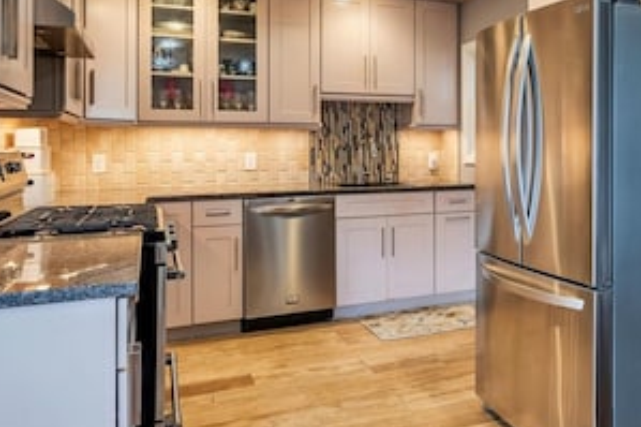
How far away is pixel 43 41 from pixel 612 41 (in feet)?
7.27

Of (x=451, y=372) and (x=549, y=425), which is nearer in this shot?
(x=549, y=425)

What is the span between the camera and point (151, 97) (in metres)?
3.69

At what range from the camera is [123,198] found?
3785mm

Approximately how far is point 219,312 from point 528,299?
2089mm

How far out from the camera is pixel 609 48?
1.74 meters

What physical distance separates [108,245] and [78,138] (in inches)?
91.4

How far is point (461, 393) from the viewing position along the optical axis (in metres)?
2.74

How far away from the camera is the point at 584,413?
1.93 metres

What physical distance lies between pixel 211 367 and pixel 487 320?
5.11ft

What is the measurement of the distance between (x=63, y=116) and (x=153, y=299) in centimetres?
118

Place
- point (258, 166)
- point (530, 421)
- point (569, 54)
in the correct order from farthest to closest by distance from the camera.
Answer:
point (258, 166), point (530, 421), point (569, 54)

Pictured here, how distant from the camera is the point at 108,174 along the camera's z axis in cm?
390

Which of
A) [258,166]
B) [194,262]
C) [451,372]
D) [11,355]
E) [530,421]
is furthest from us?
[258,166]

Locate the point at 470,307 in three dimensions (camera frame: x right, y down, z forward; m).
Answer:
(1.13, 0.68, 4.10)

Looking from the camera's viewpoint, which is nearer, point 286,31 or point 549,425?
point 549,425

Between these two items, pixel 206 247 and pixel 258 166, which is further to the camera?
pixel 258 166

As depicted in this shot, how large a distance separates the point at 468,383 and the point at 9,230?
2.15 m

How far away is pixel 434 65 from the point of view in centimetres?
423

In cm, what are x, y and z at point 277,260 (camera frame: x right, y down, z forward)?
(-25, 28, 367)

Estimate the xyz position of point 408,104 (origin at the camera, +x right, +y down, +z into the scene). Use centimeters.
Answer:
(73, -91, 435)

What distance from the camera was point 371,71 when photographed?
4.08m

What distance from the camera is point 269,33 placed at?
381cm
